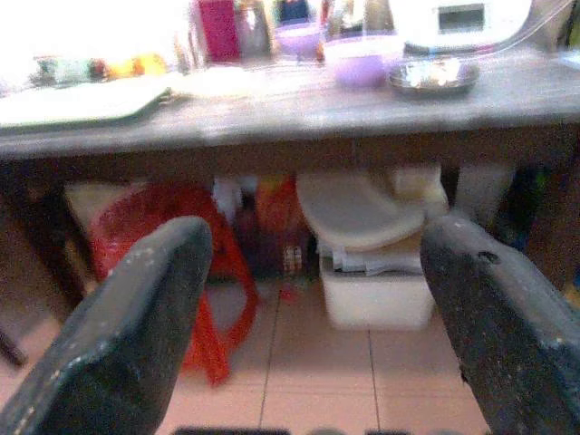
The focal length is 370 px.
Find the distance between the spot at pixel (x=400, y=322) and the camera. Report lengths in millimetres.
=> 1031
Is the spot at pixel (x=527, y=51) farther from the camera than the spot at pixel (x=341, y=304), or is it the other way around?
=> spot at pixel (x=341, y=304)
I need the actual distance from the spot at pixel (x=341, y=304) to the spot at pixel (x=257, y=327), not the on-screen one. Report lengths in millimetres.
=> 271
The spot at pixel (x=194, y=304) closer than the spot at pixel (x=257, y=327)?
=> Yes.
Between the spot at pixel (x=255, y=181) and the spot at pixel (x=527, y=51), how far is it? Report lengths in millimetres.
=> 755
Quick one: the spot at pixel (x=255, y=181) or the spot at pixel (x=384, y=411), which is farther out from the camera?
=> spot at pixel (x=255, y=181)
